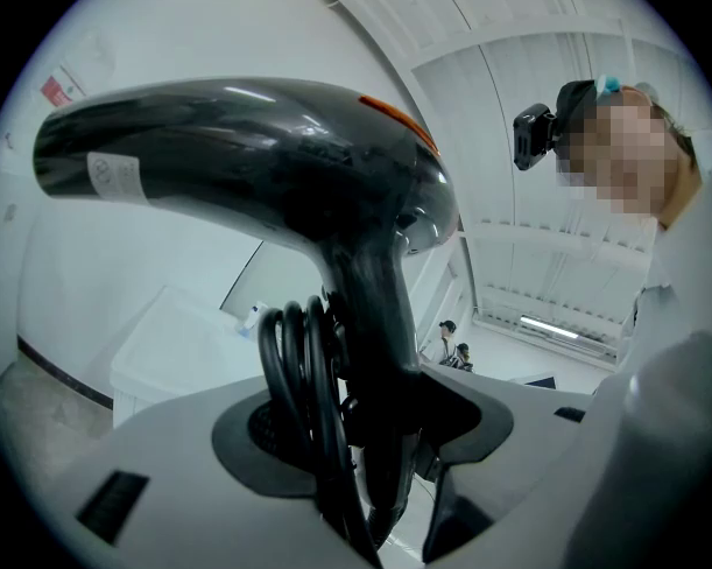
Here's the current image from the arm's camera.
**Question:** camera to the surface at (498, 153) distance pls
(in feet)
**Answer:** Approximately 3.5 feet

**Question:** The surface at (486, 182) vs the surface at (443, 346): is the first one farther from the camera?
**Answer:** No

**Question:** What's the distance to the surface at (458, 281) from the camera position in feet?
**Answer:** Approximately 8.9 feet

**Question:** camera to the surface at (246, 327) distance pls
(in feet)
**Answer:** Approximately 2.2 feet

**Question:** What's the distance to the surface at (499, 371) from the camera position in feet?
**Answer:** Approximately 10.1 feet

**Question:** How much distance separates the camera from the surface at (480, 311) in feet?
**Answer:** Approximately 12.3 feet

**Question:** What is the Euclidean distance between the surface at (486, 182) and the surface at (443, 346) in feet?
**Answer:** Approximately 6.3 feet

